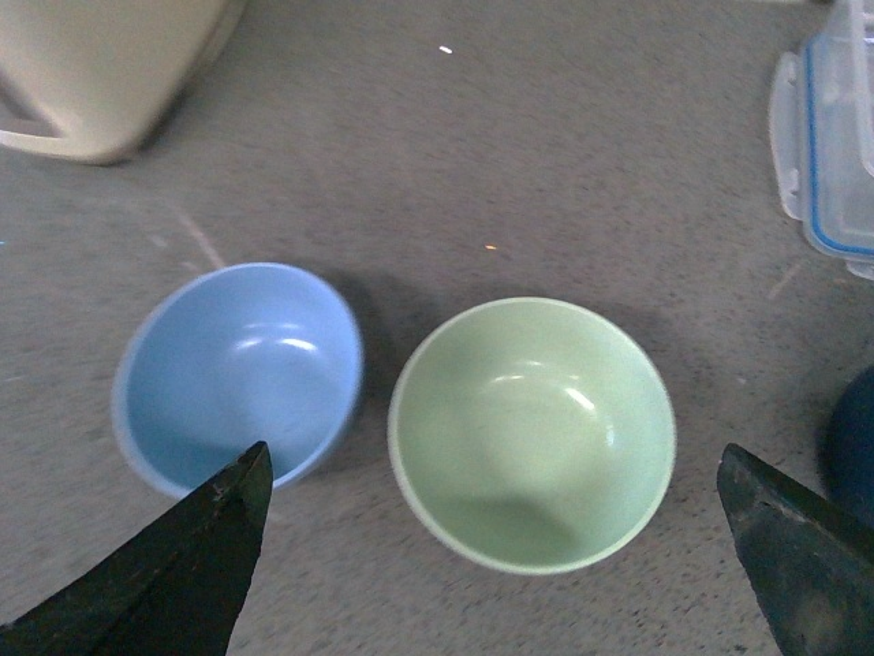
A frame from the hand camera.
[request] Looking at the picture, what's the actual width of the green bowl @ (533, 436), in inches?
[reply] Approx. 5.2 in.
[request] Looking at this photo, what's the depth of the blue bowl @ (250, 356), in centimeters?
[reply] Approx. 34.6 cm.
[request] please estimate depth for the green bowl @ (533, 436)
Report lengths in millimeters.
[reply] Approx. 315 mm.
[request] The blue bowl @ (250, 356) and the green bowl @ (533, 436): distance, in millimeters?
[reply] Approx. 183 mm.
